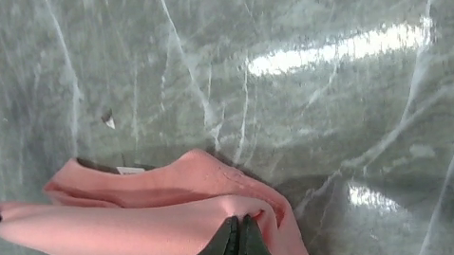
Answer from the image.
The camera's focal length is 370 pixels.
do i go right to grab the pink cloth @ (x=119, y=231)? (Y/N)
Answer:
N
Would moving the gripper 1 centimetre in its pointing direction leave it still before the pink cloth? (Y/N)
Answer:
Y
